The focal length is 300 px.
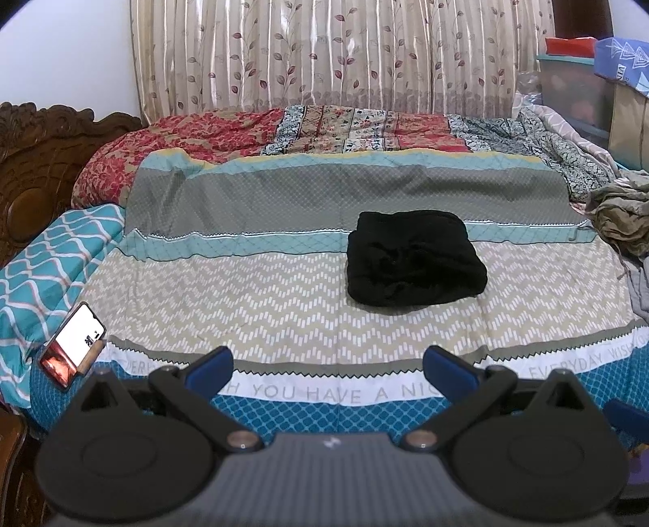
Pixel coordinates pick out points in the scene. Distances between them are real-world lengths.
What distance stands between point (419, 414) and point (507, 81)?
5.292 feet

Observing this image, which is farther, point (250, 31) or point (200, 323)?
point (250, 31)

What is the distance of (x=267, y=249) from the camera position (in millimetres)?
626

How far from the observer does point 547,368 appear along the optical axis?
309mm

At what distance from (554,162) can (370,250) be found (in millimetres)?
898

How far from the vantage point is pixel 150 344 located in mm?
418

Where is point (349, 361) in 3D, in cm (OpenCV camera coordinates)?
(2.2, 10.6, 38.0)

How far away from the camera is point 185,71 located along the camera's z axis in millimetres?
1114

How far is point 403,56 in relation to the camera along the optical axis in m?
1.112

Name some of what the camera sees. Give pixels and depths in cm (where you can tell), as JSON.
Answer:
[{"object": "curtain", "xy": [333, 53], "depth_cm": 110.1}, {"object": "rolled quilt", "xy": [283, 129], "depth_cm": 103.8}, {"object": "carved wooden headboard", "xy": [44, 161]}, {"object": "phone", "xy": [75, 345], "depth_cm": 38.1}, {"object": "patterned bedspread", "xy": [259, 295], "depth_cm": 49.5}]

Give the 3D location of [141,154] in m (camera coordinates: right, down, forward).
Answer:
(-0.635, -0.415, 0.805)

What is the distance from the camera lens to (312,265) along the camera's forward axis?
567 millimetres

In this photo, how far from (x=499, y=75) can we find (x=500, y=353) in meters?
1.518

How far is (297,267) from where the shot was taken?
1.844 feet

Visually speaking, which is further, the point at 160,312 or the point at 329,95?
the point at 329,95

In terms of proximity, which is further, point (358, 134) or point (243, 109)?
point (243, 109)

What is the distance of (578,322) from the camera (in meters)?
0.353

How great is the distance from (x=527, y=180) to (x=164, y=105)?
5.309ft
